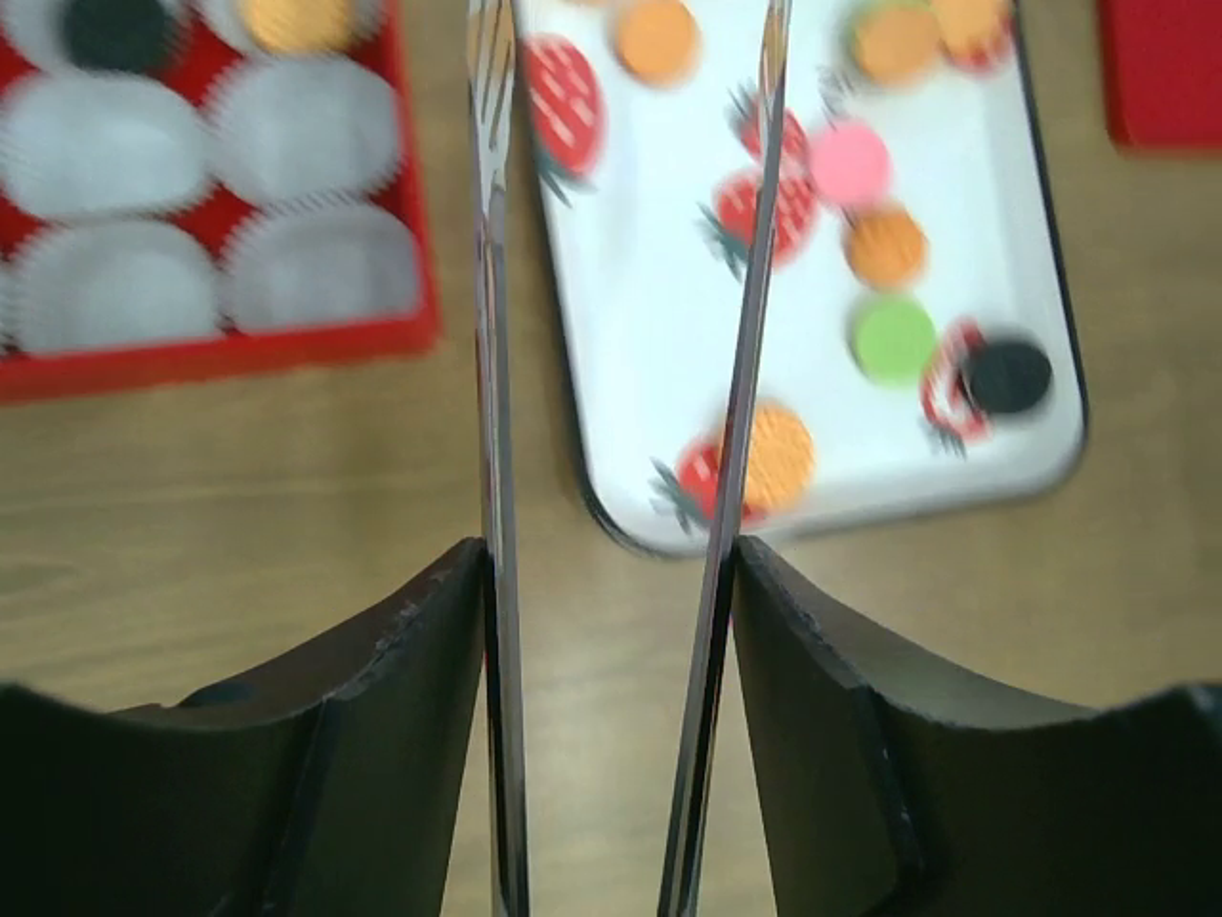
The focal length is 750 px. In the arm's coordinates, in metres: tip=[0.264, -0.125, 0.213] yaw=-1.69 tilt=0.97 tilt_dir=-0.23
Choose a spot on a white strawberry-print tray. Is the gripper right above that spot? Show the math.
White strawberry-print tray: at (646, 170)
Spot straight below the gripper: (547, 538)
Error right in the picture ≈ 0.047 m
Error up in the picture ≈ 0.178 m
Picture right, in the arm's axes = (cos(yaw), sin(yaw)) = (cos(-1.69), sin(-1.69)) = (-0.119, -0.993)
Picture up, in the arm's axes = (-sin(yaw), cos(yaw)) = (0.993, -0.119)
Move = error right × picture right + error up × picture up = 0.047 × (-0.119, -0.993) + 0.178 × (0.993, -0.119) = (0.171, -0.068) m
New position = tip + move = (0.264, -0.125) + (0.171, -0.068) = (0.435, -0.193) m
Length of the move = √(0.171² + (-0.068)²) = 0.184 m
Lined up (within 0.02 m)? 0.184 ≥ 0.02, so no
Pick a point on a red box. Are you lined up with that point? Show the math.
Red box: at (107, 371)
Spot straight below the gripper: (547, 538)
Error right in the picture ≈ -0.173 m
Error up in the picture ≈ 0.067 m
Picture right, in the arm's axes = (cos(yaw), sin(yaw)) = (cos(-1.69), sin(-1.69)) = (-0.119, -0.993)
Picture up, in the arm's axes = (-sin(yaw), cos(yaw)) = (0.993, -0.119)
Move = error right × picture right + error up × picture up = -0.173 × (-0.119, -0.993) + 0.067 × (0.993, -0.119) = (0.087, 0.164) m
New position = tip + move = (0.264, -0.125) + (0.087, 0.164) = (0.351, 0.039) m
Length of the move = √(0.087² + 0.164²) = 0.186 m
Lined up (within 0.02 m)? 0.186 ≥ 0.02, so no
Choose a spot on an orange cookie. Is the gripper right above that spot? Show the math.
Orange cookie: at (888, 247)
Spot straight below the gripper: (547, 538)
Error right in the picture ≈ 0.172 m
Error up in the picture ≈ 0.145 m
Picture right, in the arm's axes = (cos(yaw), sin(yaw)) = (cos(-1.69), sin(-1.69)) = (-0.119, -0.993)
Picture up, in the arm's axes = (-sin(yaw), cos(yaw)) = (0.993, -0.119)
Move = error right × picture right + error up × picture up = 0.172 × (-0.119, -0.993) + 0.145 × (0.993, -0.119) = (0.124, -0.188) m
New position = tip + move = (0.264, -0.125) + (0.124, -0.188) = (0.388, -0.313) m
Length of the move = √(0.124² + (-0.188)²) = 0.225 m
Lined up (within 0.02 m)? 0.225 ≥ 0.02, so no
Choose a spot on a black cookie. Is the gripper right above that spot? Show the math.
Black cookie: at (125, 37)
Spot straight below the gripper: (547, 538)
Error right in the picture ≈ -0.182 m
Error up in the picture ≈ 0.214 m
Picture right, in the arm's axes = (cos(yaw), sin(yaw)) = (cos(-1.69), sin(-1.69)) = (-0.119, -0.993)
Picture up, in the arm's axes = (-sin(yaw), cos(yaw)) = (0.993, -0.119)
Move = error right × picture right + error up × picture up = -0.182 × (-0.119, -0.993) + 0.214 × (0.993, -0.119) = (0.234, 0.155) m
New position = tip + move = (0.264, -0.125) + (0.234, 0.155) = (0.498, 0.030) m
Length of the move = √(0.234² + 0.155²) = 0.281 m
Lined up (within 0.02 m)? 0.281 ≥ 0.02, so no
